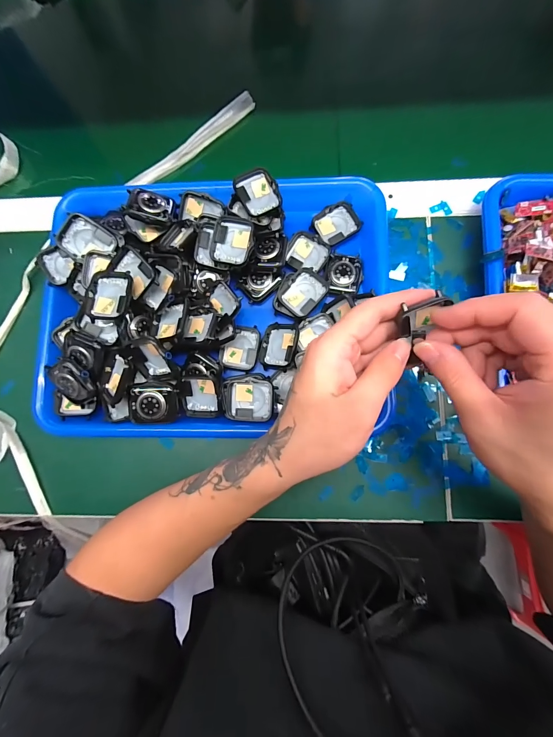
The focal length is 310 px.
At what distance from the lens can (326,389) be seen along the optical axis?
0.183 meters

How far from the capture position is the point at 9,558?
74.6 centimetres

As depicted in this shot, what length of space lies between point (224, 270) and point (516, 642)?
403 millimetres

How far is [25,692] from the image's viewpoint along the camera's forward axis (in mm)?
194

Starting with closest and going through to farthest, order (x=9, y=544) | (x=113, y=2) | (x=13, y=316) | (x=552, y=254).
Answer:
(x=552, y=254)
(x=13, y=316)
(x=9, y=544)
(x=113, y=2)

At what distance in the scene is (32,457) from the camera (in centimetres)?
30.8

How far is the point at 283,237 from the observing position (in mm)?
301

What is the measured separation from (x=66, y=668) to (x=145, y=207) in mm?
361

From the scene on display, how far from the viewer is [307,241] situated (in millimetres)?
315

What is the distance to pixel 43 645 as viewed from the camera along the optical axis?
0.209 m

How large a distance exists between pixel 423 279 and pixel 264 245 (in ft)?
0.536

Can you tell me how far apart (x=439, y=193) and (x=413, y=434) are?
9.99 inches

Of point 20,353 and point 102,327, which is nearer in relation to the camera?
point 102,327

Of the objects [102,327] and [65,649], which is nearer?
[65,649]

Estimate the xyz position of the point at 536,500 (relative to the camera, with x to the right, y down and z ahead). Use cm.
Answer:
(14.4, 7.3, 17.0)

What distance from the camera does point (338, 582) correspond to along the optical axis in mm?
308

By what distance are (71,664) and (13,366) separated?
277 millimetres

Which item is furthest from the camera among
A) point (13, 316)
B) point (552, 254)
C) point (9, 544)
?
point (9, 544)

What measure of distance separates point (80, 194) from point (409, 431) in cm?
41.2

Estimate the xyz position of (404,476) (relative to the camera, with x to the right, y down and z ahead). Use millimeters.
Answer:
(121, 103, 291)

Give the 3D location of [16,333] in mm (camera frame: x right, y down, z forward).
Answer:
(-280, -38, 332)

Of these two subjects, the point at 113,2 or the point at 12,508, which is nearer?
the point at 12,508

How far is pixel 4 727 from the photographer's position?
18.6 cm
